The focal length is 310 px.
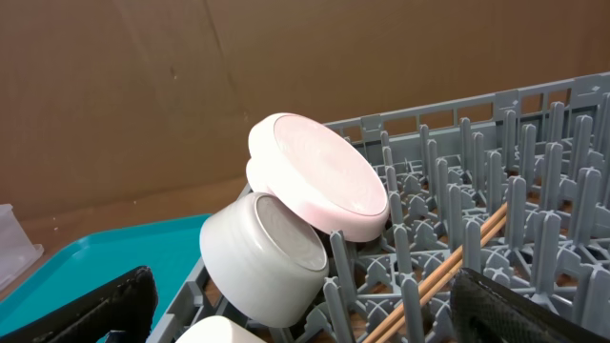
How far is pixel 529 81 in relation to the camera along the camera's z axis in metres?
0.540

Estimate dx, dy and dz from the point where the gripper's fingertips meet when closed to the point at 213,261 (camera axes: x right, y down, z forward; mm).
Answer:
(-68, 35, 143)

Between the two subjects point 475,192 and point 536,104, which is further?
point 536,104

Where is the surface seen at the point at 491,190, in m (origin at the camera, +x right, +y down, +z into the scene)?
(0.207, 0.021, 0.337)

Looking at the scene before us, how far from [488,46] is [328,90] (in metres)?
0.278

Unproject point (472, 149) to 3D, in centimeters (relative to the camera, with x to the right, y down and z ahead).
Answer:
(23.7, -3.0, 42.9)

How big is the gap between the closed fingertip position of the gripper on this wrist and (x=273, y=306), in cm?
15.6

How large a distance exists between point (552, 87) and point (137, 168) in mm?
737

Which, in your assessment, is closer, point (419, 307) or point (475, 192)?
point (419, 307)

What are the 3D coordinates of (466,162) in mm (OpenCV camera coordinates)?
(230, -11, 433)

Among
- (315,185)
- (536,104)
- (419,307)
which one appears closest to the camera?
(419,307)

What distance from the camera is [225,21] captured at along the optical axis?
521 millimetres

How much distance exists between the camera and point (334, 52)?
535mm

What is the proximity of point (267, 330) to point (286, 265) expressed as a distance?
0.080m

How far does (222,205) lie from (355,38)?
371mm

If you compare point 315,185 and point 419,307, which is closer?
point 419,307

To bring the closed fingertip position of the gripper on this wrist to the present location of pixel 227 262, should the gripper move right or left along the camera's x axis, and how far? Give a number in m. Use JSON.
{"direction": "left", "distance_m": 0.056}

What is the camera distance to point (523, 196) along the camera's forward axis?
268 millimetres

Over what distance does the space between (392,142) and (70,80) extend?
60.0 centimetres

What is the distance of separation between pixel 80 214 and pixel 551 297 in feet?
2.717

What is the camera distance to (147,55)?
553mm

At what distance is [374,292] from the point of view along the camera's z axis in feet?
0.968

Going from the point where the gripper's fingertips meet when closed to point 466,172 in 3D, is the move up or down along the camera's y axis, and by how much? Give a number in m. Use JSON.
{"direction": "up", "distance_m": 0.031}

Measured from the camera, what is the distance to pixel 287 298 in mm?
237

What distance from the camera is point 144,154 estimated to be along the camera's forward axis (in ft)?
2.115

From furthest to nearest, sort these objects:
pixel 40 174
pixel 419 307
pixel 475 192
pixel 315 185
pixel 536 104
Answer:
pixel 40 174
pixel 536 104
pixel 475 192
pixel 315 185
pixel 419 307

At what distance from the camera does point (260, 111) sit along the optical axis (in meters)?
0.591
